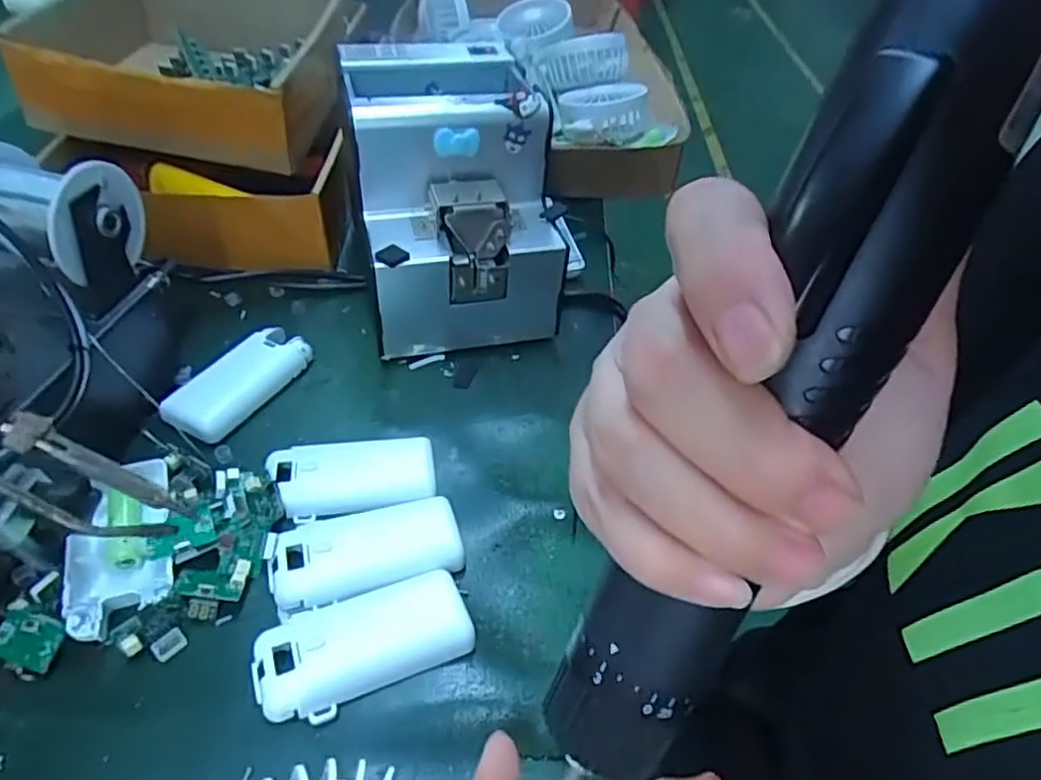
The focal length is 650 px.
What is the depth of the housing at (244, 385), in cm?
40.6
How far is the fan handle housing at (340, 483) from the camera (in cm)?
36.5
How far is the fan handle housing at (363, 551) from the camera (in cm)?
33.2
